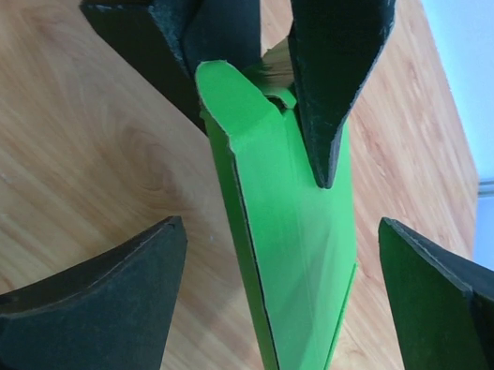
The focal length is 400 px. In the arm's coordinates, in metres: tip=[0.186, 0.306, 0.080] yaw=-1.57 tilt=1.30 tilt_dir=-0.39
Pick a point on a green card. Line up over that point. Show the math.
Green card: pixel (290, 216)
Where the gripper would land: (268, 229)
Gap right in the picture: about -0.020 m, ignoring height (the point only appears right of the landing spot because of the viewpoint)
Gap up in the picture: about 0.001 m
Picture right, in the arm's axes = (cos(yaw), sin(yaw)) = (cos(-1.57), sin(-1.57)) = (0.001, -1.000)
Picture up, in the arm's axes = (-sin(yaw), cos(yaw)) = (1.000, 0.001)
Move = gap right * picture right + gap up * picture up = -0.020 * (0.001, -1.000) + 0.001 * (1.000, 0.001) = (0.001, 0.020) m
Target = tip + move = (0.186, 0.306) + (0.001, 0.020) = (0.187, 0.326) m
Distance to move = sqrt(0.001^2 + 0.020^2) = 0.02002 m
Lined up before the move (within 0.02 m)? 0.02002 >= 0.02, so no
